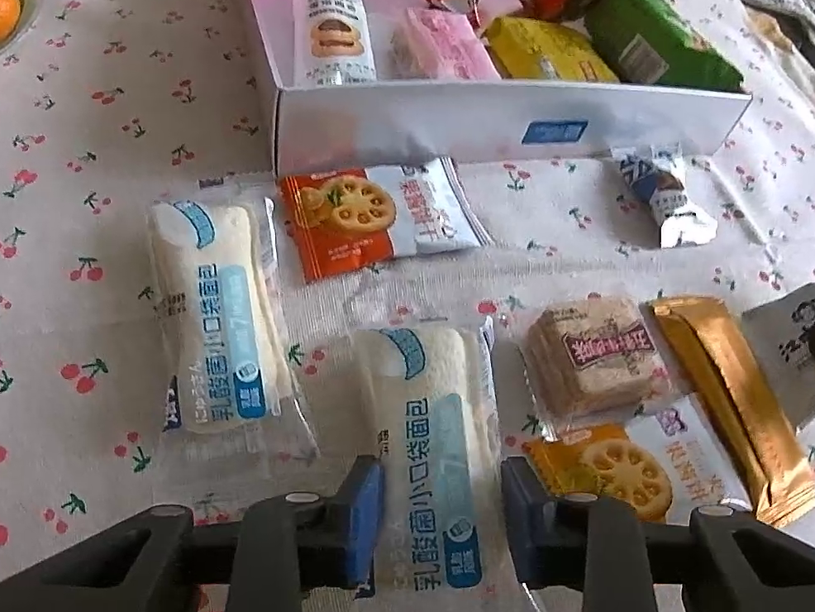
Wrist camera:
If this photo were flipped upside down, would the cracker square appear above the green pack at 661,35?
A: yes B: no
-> A
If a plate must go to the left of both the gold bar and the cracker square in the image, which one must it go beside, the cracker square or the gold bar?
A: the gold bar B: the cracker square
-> B
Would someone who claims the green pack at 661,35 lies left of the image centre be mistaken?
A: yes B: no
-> A
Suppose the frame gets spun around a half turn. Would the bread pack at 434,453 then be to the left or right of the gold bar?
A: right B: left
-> A
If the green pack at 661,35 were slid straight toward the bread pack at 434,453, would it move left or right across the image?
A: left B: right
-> A
